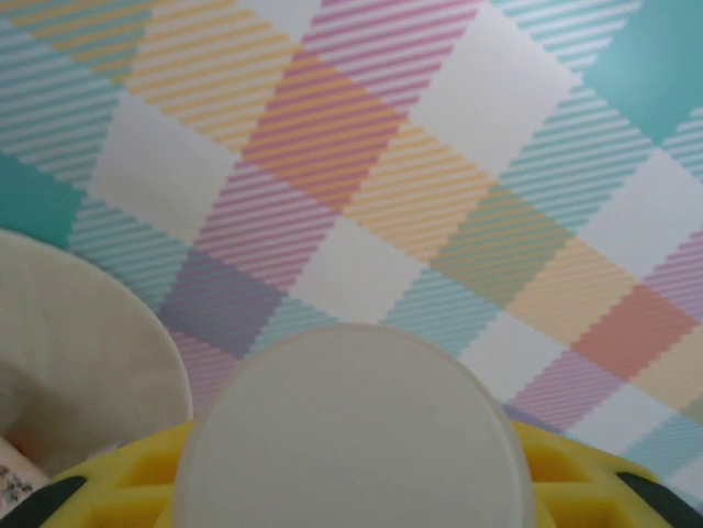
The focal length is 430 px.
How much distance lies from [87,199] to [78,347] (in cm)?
12.0

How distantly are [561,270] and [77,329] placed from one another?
40.8cm

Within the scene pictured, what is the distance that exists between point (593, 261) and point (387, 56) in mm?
246

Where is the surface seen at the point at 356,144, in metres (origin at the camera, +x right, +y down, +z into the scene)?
(0.008, -0.088, 0.316)

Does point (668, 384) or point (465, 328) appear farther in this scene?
point (668, 384)

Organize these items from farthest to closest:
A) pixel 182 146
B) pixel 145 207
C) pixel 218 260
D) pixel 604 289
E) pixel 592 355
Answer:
pixel 592 355 → pixel 604 289 → pixel 218 260 → pixel 145 207 → pixel 182 146

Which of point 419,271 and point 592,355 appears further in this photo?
point 592,355

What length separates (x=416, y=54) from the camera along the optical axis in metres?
0.288

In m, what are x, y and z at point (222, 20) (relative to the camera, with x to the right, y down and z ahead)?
(-0.079, -0.157, 0.274)

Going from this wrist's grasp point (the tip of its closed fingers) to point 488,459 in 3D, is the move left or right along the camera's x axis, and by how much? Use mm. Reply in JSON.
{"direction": "right", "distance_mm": 19}

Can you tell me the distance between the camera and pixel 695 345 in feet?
1.383

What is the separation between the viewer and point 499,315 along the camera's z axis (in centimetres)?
39.5

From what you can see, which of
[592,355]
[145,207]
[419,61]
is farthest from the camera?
[592,355]

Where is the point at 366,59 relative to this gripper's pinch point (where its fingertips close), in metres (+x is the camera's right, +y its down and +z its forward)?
(0.013, -0.173, 0.196)

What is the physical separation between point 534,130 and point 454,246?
10.6cm

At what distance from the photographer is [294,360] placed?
0.069m

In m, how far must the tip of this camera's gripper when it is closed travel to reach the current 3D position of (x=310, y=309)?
0.295

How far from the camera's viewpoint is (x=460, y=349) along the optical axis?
41.3 cm

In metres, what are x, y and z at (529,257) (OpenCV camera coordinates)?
(0.158, -0.006, 0.368)

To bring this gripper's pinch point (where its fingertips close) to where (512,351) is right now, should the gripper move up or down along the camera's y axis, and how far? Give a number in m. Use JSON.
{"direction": "down", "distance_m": 0.048}

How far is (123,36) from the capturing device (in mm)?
276

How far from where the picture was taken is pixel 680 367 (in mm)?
436

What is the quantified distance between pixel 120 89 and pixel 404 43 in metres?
0.195

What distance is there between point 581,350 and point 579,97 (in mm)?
242

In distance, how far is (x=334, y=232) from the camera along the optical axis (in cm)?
35.0

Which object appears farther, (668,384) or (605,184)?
(668,384)

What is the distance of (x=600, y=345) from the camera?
41.7 centimetres
